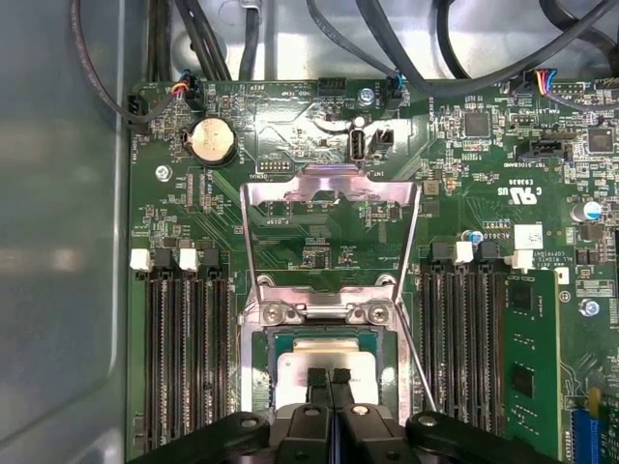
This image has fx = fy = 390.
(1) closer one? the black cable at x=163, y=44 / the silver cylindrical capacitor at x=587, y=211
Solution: It's the silver cylindrical capacitor.
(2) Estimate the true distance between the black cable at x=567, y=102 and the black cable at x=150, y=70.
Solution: Looks like 7.7 in.
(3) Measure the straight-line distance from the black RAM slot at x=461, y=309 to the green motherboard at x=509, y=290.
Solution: They're about 0.8 in apart.
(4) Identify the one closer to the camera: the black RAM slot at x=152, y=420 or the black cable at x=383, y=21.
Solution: Should be the black cable.
